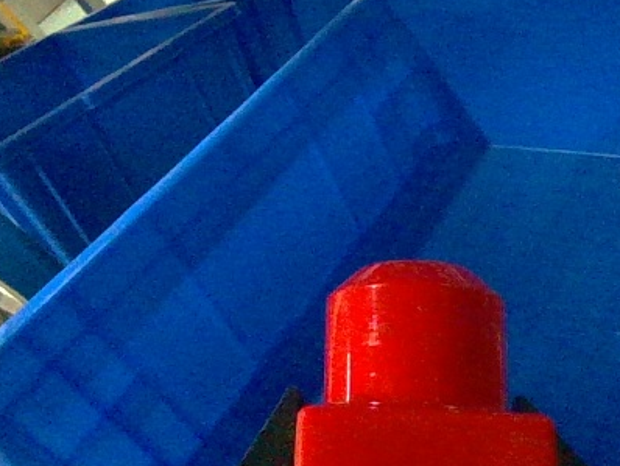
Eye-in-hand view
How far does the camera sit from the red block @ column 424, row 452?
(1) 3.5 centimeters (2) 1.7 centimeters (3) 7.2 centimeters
3
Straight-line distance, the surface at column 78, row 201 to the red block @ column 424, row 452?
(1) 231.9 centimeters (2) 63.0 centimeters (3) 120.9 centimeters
2
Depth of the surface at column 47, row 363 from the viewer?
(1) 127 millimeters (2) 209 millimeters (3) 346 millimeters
3
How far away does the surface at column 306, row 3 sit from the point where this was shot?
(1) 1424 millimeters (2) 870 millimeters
2
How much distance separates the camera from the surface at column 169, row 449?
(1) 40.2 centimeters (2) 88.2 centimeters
1
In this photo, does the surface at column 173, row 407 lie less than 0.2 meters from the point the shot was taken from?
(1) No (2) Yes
1
